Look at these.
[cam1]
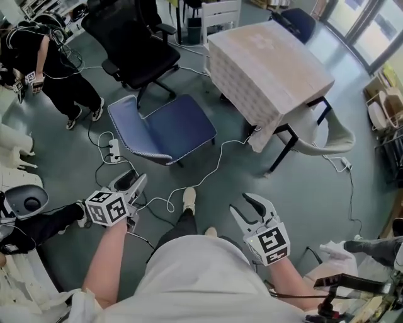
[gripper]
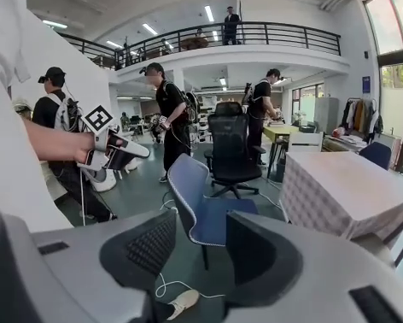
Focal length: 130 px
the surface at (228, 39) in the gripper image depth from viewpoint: 2.8 m
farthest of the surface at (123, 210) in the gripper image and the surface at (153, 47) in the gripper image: the surface at (153, 47) in the gripper image
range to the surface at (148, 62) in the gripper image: 3.3 m
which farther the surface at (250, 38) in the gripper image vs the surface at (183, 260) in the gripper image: the surface at (250, 38) in the gripper image
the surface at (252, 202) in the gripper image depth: 0.9 m
